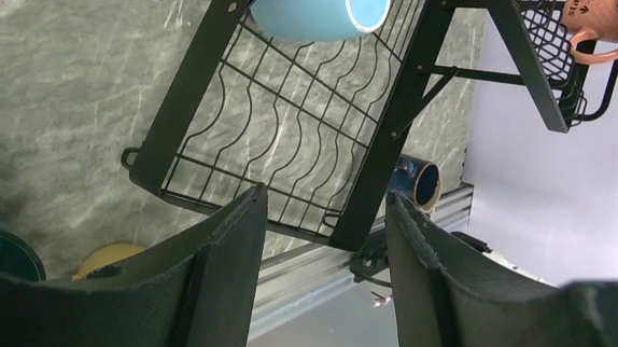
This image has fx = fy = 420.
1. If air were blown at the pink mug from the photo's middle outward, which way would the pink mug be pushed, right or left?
right
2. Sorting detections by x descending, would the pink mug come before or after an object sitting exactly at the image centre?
before
